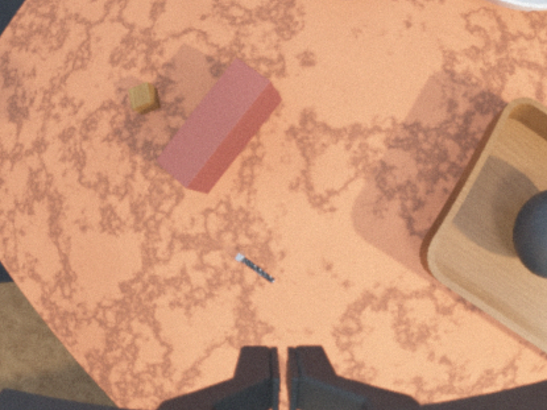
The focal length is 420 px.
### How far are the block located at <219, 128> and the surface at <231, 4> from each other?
About 0.145 m

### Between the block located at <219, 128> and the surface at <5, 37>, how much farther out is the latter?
About 0.126 m

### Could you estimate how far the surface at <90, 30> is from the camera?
About 0.402 m

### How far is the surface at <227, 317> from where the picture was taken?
About 0.348 m

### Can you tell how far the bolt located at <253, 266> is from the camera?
About 0.339 m

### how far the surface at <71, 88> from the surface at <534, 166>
About 0.451 m

